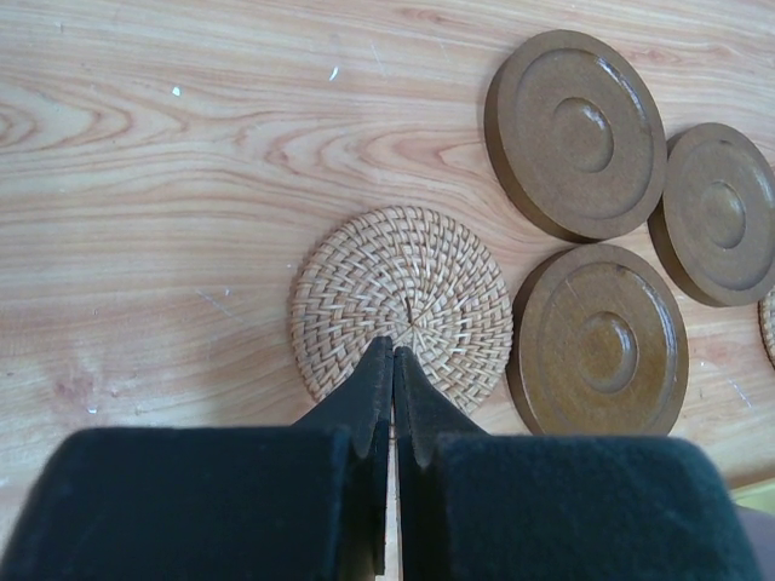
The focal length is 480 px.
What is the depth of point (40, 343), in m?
0.154
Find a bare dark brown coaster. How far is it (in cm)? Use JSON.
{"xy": [711, 224], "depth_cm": 27.4}
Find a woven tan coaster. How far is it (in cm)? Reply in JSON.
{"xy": [402, 272], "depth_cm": 20.2}
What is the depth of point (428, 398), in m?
0.097
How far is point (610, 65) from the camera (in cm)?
25.0
